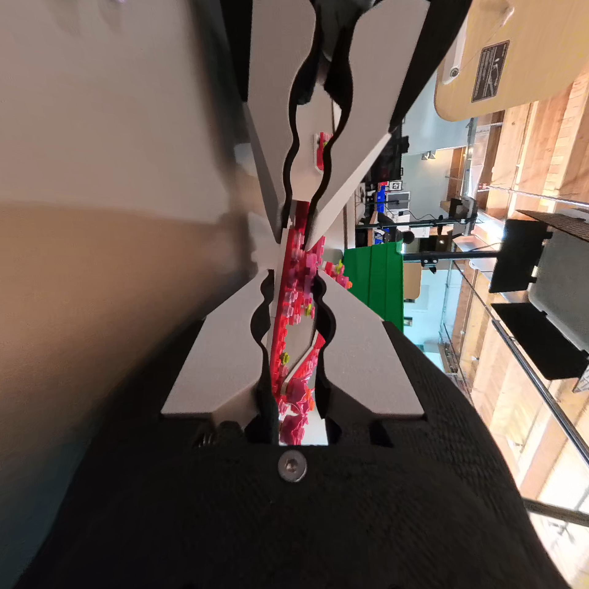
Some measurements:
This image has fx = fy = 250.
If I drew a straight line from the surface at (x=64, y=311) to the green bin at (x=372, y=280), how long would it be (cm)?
39.7

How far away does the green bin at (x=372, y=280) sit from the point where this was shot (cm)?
41.1

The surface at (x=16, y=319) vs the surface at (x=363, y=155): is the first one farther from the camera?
no

